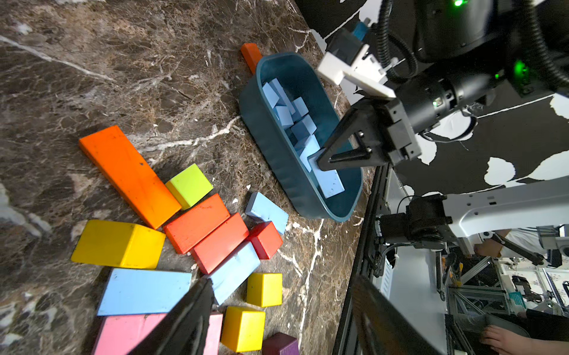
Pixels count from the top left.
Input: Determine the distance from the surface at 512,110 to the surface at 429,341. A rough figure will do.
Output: 61 centimetres
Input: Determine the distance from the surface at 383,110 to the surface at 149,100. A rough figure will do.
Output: 24 centimetres
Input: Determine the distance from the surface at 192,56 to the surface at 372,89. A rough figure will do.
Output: 23 centimetres
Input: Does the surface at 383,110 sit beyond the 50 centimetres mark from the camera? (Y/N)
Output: N
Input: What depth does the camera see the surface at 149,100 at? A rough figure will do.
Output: 21 centimetres
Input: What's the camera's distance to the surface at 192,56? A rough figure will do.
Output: 26 centimetres
